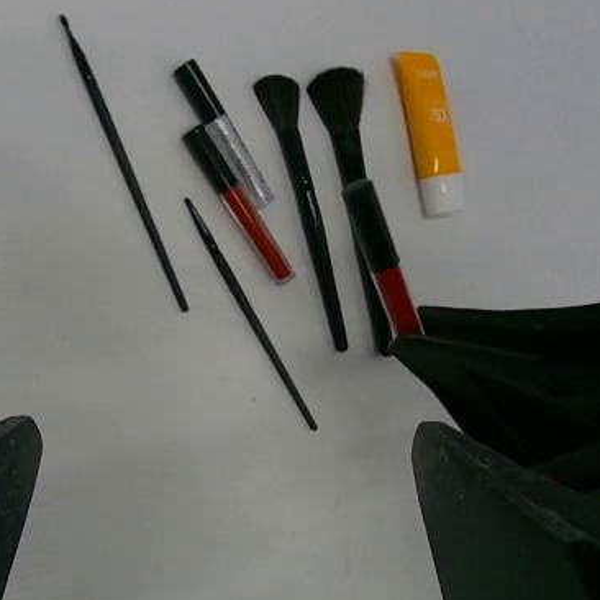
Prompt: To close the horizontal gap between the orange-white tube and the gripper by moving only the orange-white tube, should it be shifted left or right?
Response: left

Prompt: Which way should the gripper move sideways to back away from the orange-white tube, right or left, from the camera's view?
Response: left

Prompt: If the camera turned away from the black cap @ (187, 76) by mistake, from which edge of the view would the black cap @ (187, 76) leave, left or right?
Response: left

